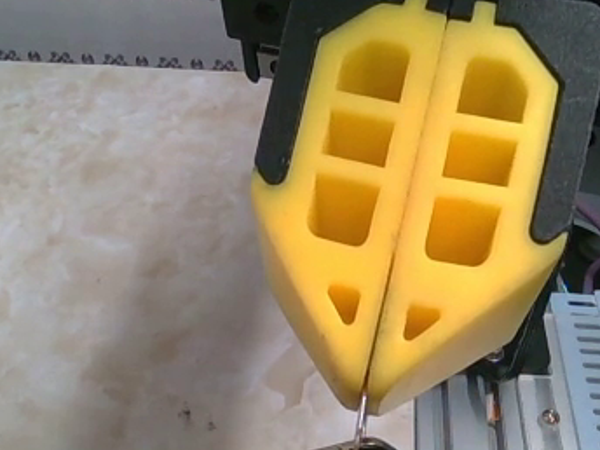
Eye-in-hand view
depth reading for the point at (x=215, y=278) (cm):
46
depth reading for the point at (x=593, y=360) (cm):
40
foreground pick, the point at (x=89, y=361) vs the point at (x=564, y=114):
point at (x=564, y=114)
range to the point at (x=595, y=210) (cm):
51
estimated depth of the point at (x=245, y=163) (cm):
56
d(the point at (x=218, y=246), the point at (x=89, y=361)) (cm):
12
